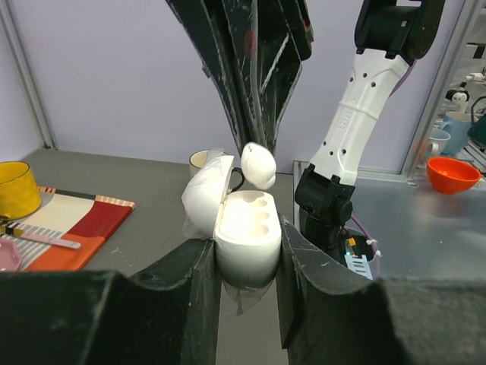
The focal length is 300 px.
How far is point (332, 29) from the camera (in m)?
0.64
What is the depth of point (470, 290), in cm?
3.2
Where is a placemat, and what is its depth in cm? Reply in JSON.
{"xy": [83, 218], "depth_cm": 57.5}
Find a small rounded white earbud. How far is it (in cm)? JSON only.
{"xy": [259, 166], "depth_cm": 13.7}
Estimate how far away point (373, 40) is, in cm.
40.7
